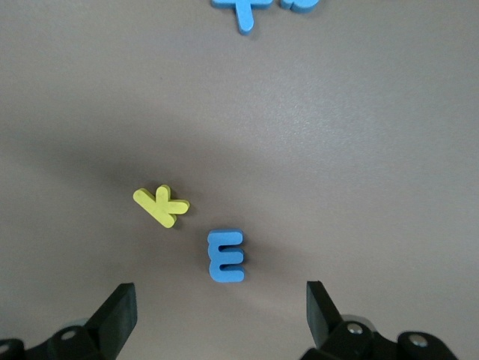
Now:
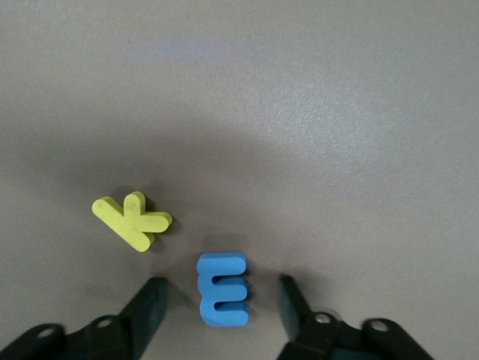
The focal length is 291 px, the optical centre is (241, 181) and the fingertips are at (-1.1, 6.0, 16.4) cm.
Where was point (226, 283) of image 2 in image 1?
[228, 250]
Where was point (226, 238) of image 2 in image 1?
[229, 218]
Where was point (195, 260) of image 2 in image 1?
[206, 234]
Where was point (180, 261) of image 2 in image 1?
[195, 234]
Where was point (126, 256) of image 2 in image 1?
[156, 231]
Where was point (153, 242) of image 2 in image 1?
[176, 221]
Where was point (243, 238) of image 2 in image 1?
[242, 219]
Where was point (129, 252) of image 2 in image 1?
[158, 228]
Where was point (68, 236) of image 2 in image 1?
[114, 217]
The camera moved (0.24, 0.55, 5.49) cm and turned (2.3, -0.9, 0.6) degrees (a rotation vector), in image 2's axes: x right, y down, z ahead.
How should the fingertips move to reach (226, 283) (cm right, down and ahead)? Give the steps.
Same point in image 1: (228, 250)
Lens distortion: small
With the camera's turn undone = (228, 250) rotated by (-2.3, 0.9, -0.6) degrees = (233, 263)
Shift in y = 263 - 283 = -20 px
Pixels from centre = 263 - 181 = 82 px
Depth = (focal length * move down - pixels from centre * move ahead) / shift = (291 * 0.55 - 82 * 5.49) / (-20) = (160.05 - 450.18) / (-20) = -290.13 / (-20) = 14.5 cm
Right of the camera = (x - centre x) * depth / focal length = (226 - 241) * 14.5 / 291 = -0.7 cm
Down from the camera = (y - centre y) * depth / focal length = (283 - 181) * 14.5 / 291 = 5.1 cm
Offset = (right, down, depth) - fingertips = (-0.7, 5.1, 14.5) - (-1.1, 6.0, 16.4) = (0.4, -0.9, -1.9) cm
Would the fingertips close on that exact spot? maybe
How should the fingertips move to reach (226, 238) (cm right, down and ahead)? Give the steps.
Same point in image 1: (229, 218)
Lens distortion: small
With the camera's turn undone = (229, 218) rotated by (-2.3, 0.9, -0.6) degrees = (234, 230)
Shift in x = 234 - 226 = 8 px, too small to triangulate
Depth by eye ≈ 14.4 cm
Right of the camera = (x - centre x) * depth / focal length = (226 - 241) * 14.4 / 291 = -0.7 cm
Down from the camera = (y - centre y) * depth / focal length = (238 - 181) * 14.4 / 291 = 2.8 cm
Offset = (right, down, depth) - fingertips = (-0.7, 2.8, 14.4) - (-1.1, 6.0, 16.4) = (0.4, -3.2, -2.0) cm
Would the fingertips close on that exact spot? no
